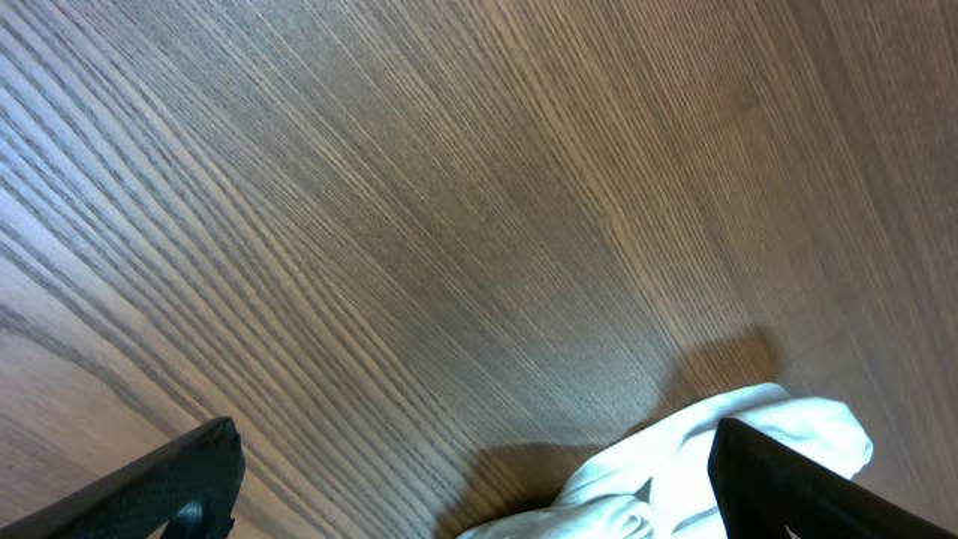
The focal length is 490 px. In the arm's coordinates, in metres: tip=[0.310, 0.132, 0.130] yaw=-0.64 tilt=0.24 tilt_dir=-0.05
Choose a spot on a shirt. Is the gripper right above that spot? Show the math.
Shirt: pixel (687, 475)
Where the gripper would land: (417, 247)
Gap right in the image ≈ 0.158 m
Gap up in the image ≈ -0.148 m
Image right, in the arm's axes = (cos(yaw), sin(yaw)) = (cos(-0.64), sin(-0.64)) = (0.802, -0.597)
Image up, in the arm's axes = (-sin(yaw), cos(yaw)) = (0.597, 0.802)
Move = gap right · image right + gap up · image up = 0.158 · (0.802, -0.597) + (-0.148) · (0.597, 0.802) = (0.038, -0.213) m
New position = tip + move = (0.310, 0.132) + (0.038, -0.213) = (0.348, -0.081) m
Distance to move = √(0.038² + (-0.213)²) = 0.216 m
Lined up (within 0.02 m)? 0.216 ≥ 0.02, so no
